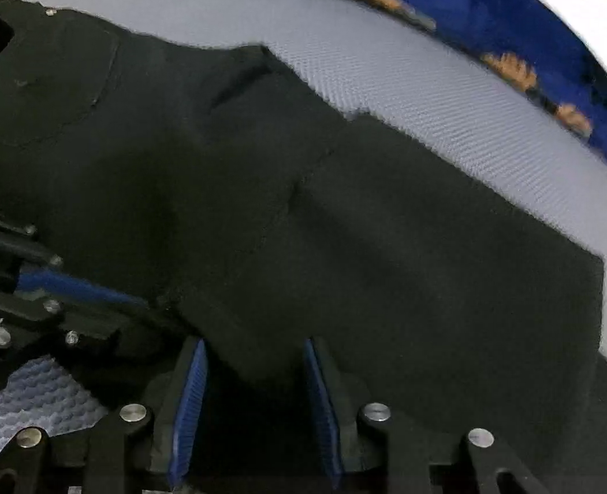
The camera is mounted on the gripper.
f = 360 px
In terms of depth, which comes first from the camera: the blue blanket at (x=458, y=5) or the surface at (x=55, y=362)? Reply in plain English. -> When the blue blanket at (x=458, y=5) and the surface at (x=55, y=362) are compared by distance to the camera, the closer is the surface at (x=55, y=362).
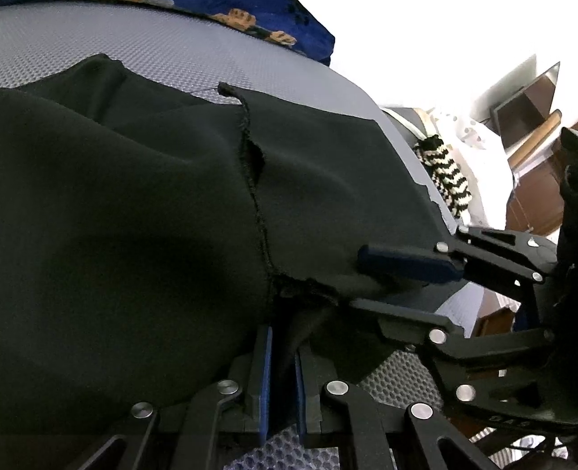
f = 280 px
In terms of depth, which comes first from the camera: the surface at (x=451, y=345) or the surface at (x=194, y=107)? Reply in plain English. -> When the surface at (x=451, y=345) and the surface at (x=194, y=107) are compared by distance to the camera, the closer is the surface at (x=451, y=345).
